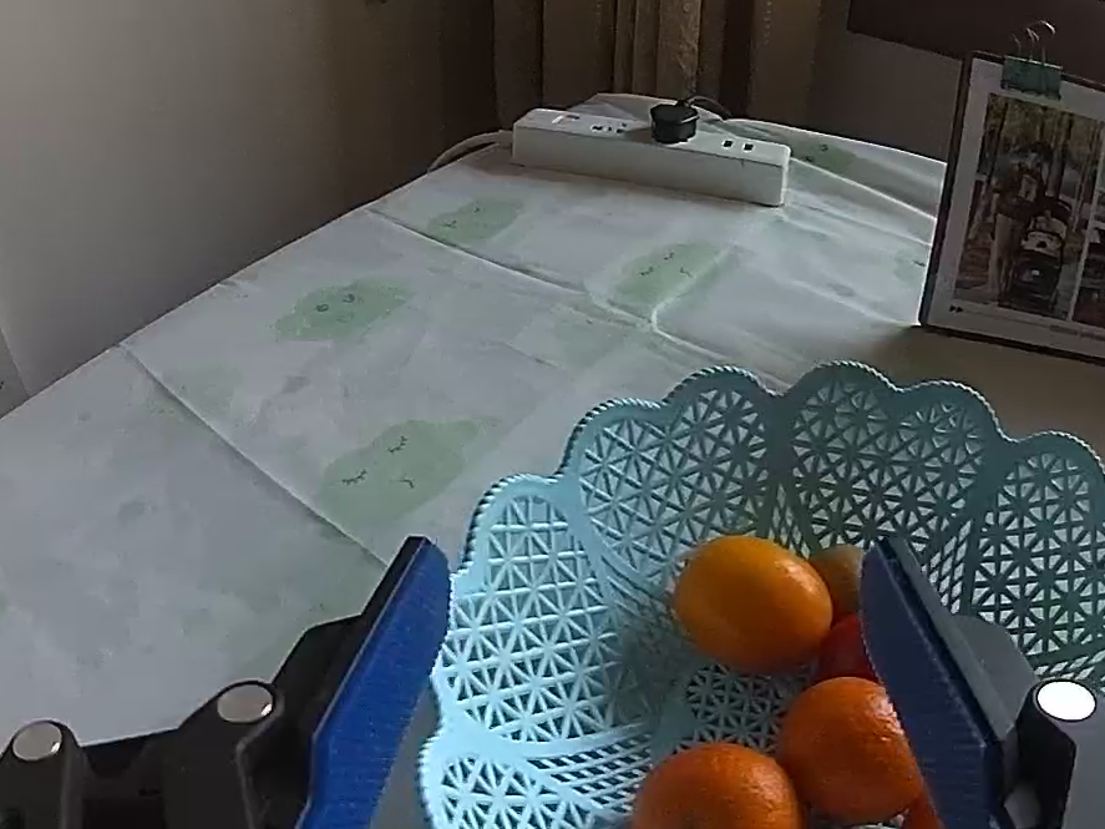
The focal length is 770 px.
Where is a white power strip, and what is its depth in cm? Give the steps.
Pixel: (715, 161)
Endpoints: (516, 125), (786, 170)
Span in pixels = sqrt((786 - 516)^2 + (170 - 125)^2) = 274 px
True span: about 18.4 cm
Depth = focal length * true span / span in pixels = 770 * 18.4 / 274 = 51.7 cm
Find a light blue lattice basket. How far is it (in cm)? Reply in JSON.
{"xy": [569, 685], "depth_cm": 18.9}
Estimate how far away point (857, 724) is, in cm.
15.8
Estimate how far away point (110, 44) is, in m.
0.47
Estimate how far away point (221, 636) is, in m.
0.20
